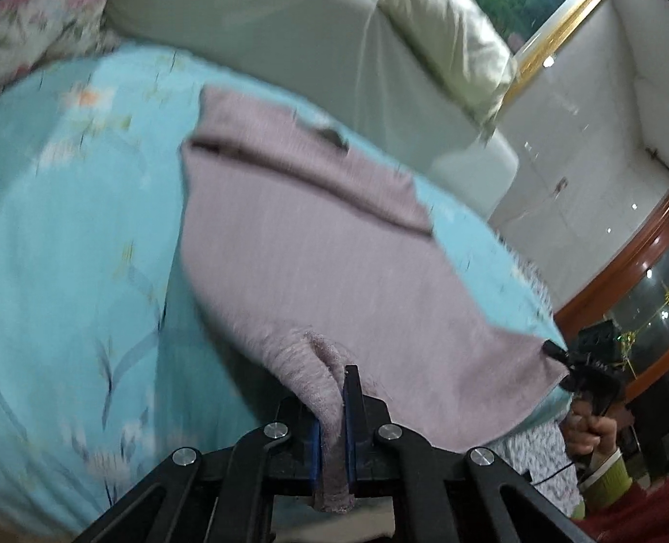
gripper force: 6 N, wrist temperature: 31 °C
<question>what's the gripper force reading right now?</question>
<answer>6 N</answer>
<question>Tell me the depth offset from the spot at pixel [191, 468] to the spot at pixel [300, 49]. Use a full sentence.</question>
<answer>The front-to-back separation from the spot at pixel [191, 468] back to the spot at pixel [300, 49] is 0.455m.</answer>
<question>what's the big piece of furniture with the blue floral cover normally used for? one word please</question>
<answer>sitting</answer>
<question>Range to the mauve knit sweater at [310, 241]? Use a full sentence.</question>
<answer>The mauve knit sweater at [310, 241] lies at roughly 0.327m from the camera.</answer>
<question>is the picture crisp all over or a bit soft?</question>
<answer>it's a bit soft and grainy, especially in the background.</answer>
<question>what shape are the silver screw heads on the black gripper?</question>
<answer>they're round.</answer>
<question>Quick sanity check: the spot at pixel [403, 299] more than 0.79m out from the camera?</question>
<answer>No</answer>
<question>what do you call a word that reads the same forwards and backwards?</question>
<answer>a palindrome</answer>
